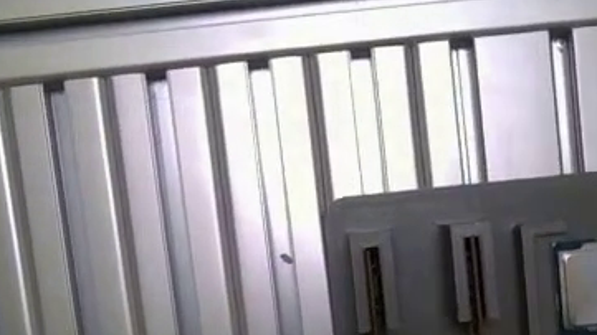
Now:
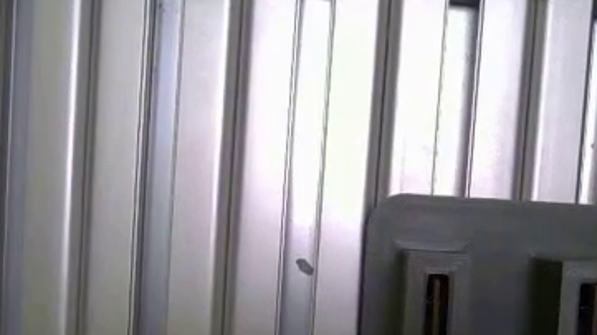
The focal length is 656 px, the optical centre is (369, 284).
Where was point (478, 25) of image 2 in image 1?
[373, 72]
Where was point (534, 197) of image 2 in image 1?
[434, 183]
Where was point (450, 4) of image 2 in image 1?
[352, 60]
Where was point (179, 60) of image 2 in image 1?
[174, 134]
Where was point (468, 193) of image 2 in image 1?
[388, 189]
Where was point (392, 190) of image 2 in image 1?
[335, 196]
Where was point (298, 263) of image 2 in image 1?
[281, 257]
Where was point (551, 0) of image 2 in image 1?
[420, 45]
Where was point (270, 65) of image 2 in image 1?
[236, 126]
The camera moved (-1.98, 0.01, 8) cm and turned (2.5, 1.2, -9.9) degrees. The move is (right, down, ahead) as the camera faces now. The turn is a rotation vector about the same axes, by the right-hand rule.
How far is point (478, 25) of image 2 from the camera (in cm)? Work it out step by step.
Same point in image 1: (373, 72)
Lens distortion: small
Without the rotation = (373, 72) rotated by (-2.5, -1.2, 9.9) degrees = (393, 106)
Disparity in x = 393 - 478 = -85 px
Pixels from centre = 393 - 369 = 24 px
Depth = (focal length * move right - pixels from centre * move ahead) / disparity = (656 * (-1.98) - 24 * 8) / (-85) = (-1298.88 - 192) / (-85) = -1490.88 / (-85) = 17.5 cm
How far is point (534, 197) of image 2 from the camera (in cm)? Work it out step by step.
Same point in image 1: (434, 183)
Lens distortion: small
Without the rotation = (434, 183) rotated by (-2.5, -1.2, 9.9) degrees = (434, 224)
Disparity in x = 434 - 534 = -100 px
Pixels from centre = 434 - 369 = 65 px
Depth = (focal length * move right - pixels from centre * move ahead) / disparity = (656 * (-1.98) - 65 * 8) / (-100) = (-1298.88 - 520) / (-100) = -1818.88 / (-100) = 18.2 cm
